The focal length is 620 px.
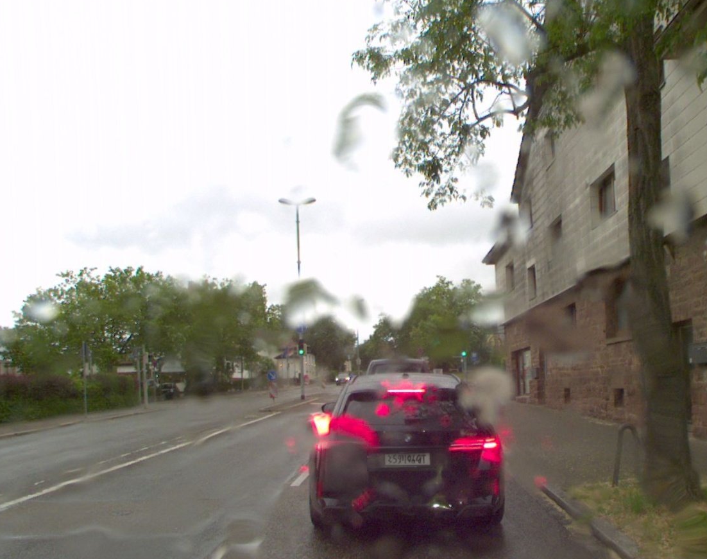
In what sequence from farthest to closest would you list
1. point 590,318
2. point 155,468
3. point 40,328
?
point 40,328 → point 590,318 → point 155,468

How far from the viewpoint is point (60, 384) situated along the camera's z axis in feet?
90.9

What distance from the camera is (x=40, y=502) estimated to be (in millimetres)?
7492

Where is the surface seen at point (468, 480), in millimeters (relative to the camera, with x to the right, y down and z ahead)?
(1007, 1720, 5159)

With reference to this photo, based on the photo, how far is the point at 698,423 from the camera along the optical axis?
1001 cm

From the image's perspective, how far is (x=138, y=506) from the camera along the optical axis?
707 centimetres

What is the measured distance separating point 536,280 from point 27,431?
17550 millimetres

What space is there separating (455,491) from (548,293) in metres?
14.8

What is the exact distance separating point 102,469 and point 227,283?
162 feet

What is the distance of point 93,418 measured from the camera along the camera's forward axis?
1010 inches

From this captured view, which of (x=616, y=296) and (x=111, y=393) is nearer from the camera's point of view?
(x=616, y=296)

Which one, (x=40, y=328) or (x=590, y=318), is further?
(x=40, y=328)

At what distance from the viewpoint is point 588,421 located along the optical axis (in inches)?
566

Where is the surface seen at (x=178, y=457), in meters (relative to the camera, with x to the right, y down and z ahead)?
(-3.23, 3.29, 11.50)

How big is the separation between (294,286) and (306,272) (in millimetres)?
949

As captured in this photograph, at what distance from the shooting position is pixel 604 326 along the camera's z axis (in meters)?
14.8

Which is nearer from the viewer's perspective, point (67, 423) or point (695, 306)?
point (695, 306)

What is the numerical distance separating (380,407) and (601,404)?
11131mm

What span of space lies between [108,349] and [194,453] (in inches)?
1734

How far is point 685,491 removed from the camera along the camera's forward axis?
204 inches

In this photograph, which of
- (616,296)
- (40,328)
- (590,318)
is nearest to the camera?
(616,296)

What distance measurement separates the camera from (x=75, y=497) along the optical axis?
7.89m

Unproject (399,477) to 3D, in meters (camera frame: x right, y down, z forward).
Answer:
(0.40, 1.69, 5.16)
